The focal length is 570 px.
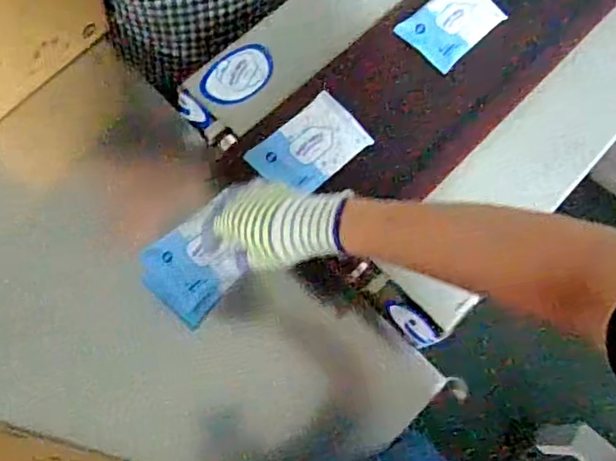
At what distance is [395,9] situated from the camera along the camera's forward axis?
0.82 m

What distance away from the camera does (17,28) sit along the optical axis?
25.72 inches

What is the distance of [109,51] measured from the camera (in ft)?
2.60

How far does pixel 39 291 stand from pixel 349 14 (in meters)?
0.67

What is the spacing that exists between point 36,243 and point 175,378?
0.32 m

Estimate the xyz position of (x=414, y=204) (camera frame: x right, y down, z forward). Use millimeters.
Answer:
(113, -28, 646)

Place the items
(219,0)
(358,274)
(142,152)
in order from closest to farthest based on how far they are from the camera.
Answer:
(358,274) → (219,0) → (142,152)

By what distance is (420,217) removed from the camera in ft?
2.13

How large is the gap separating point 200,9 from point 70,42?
0.607 feet

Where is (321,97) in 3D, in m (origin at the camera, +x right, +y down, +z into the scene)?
(0.012, -0.165, 0.711)

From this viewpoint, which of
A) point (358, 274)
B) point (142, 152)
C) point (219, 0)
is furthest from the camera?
point (142, 152)

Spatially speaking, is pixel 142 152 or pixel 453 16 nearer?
pixel 453 16

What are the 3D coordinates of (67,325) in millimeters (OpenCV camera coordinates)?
(-418, 166, 933)

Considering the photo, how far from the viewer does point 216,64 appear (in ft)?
2.38

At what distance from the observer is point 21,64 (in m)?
0.70

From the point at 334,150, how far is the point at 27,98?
443mm

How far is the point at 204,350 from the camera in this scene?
37.01 inches

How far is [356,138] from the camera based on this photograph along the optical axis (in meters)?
0.70

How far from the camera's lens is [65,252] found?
914 millimetres

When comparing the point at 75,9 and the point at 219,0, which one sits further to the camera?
the point at 219,0

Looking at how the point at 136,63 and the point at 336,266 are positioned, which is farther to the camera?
the point at 136,63

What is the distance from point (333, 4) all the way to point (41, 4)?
387 mm

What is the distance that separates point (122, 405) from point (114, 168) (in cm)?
39.9
